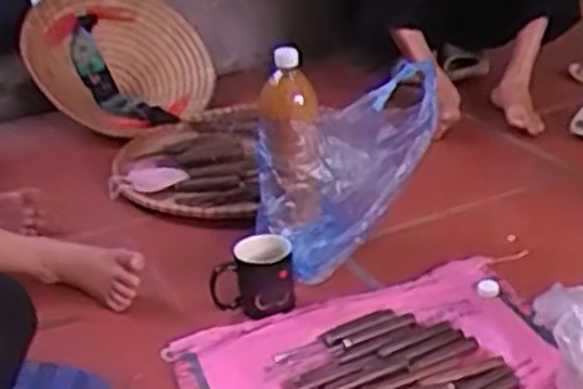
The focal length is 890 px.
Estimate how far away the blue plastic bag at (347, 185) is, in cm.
128.8
